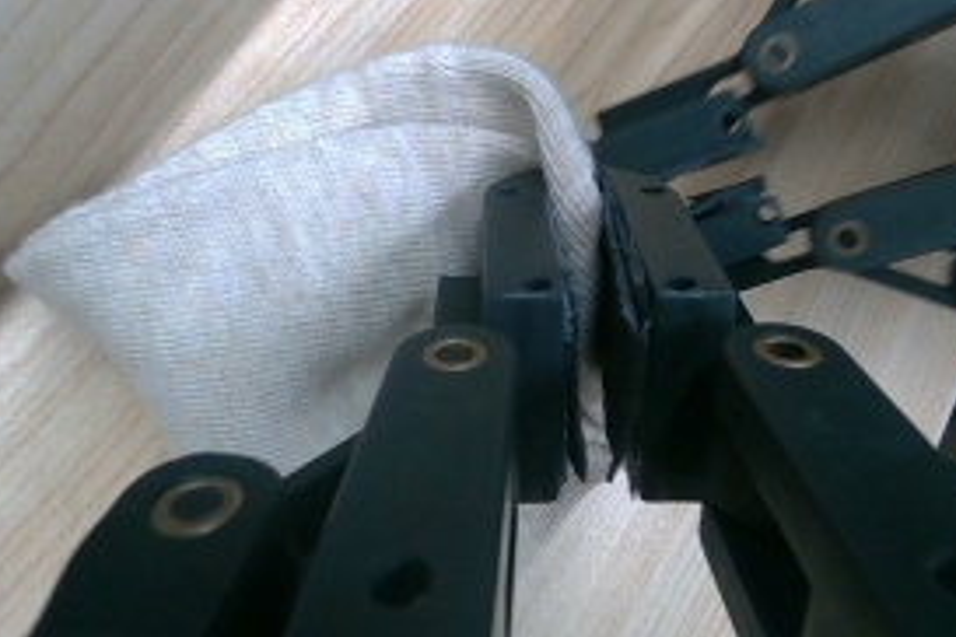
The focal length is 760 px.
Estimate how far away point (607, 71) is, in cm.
15.7
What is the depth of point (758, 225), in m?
0.114
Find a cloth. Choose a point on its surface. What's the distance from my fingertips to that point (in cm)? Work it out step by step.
Where the fingertips would meet: at (552, 216), depth ≈ 10.8 cm
Cloth: at (246, 271), depth ≈ 9.9 cm
Ahead = object depth - fingertip depth = 9.9 - 10.8 = -0.9 cm
Right of the fingertips ≈ -4.0 cm
Down from the fingertips ≈ 0.8 cm
Straight-line distance = sqrt(ahead^2 + right^2 + down^2) = sqrt((-0.9)^2 + (-4.0)^2 + 0.8^2) = 4.2 cm
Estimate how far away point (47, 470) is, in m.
0.112
